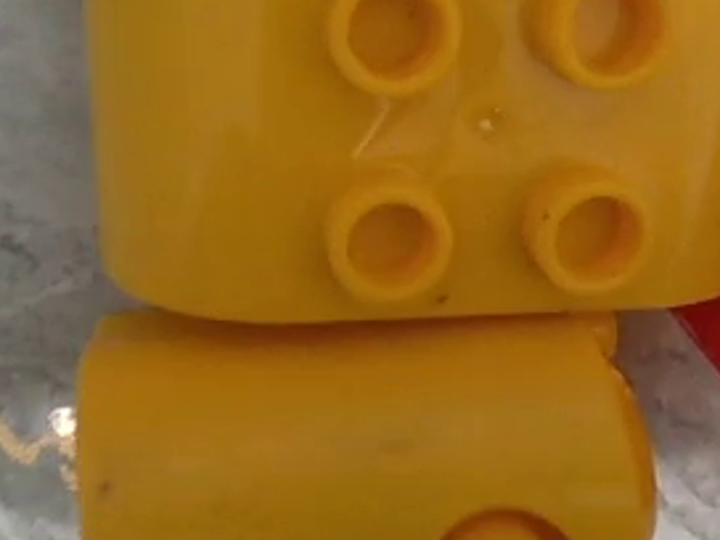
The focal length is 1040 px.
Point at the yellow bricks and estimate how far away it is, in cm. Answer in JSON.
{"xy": [358, 504], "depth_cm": 7.9}
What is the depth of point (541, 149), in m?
0.081
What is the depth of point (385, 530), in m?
0.079
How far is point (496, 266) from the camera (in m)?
0.084
